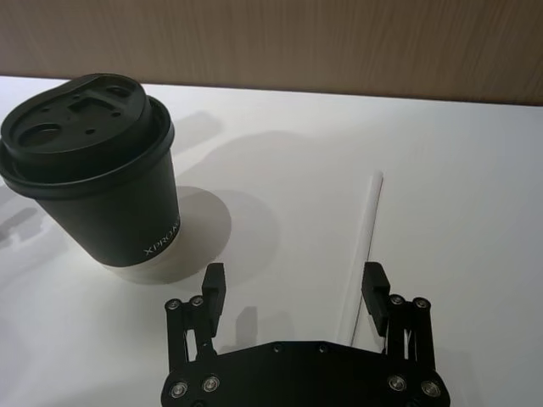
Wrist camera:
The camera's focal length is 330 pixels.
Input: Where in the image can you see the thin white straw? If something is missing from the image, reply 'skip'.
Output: (x=366, y=232)
